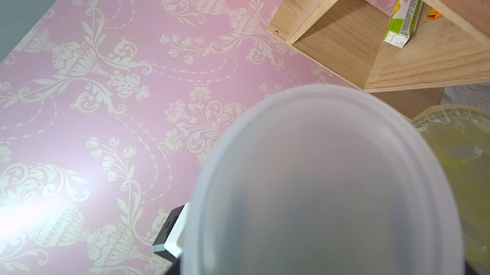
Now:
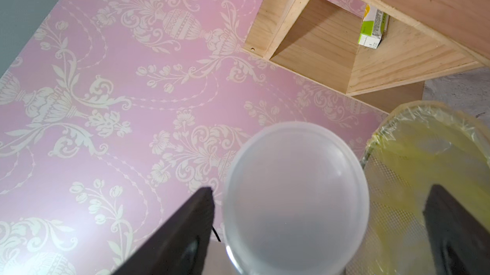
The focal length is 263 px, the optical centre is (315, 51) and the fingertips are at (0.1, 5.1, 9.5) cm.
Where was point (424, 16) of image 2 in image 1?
[474, 17]
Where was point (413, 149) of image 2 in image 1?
[441, 154]
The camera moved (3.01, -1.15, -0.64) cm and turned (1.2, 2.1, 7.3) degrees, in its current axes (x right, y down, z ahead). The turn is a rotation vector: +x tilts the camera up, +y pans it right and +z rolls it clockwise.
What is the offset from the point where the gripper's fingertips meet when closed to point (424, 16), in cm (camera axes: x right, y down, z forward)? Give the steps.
In image 1: (474, 17)
Lens distortion: small
With the camera's turn undone = (474, 17) rotated by (-1.2, -2.1, -7.3) degrees = (456, 4)
Disparity in x = 456 − 424 = 32 px
Pixels from centre = 456 − 315 = 141 px
Depth = (focal length × move right − pixels from centre × move ahead) ÷ disparity = (263 × 3.01 − 141 × (-0.64)) ÷ 32 = (791.63 − (-90.24)) ÷ 32 = 881.87 ÷ 32 = 27.6 cm
Right of the camera ≈ 11.5 cm
Down from the camera ≈ -3.5 cm
From the fingertips = (right, down, depth) − fingertips = (11.5, -3.5, 27.6) − (0.1, 5.1, 9.5) = (11.4, -8.6, 18.1) cm
Between the fingers? no
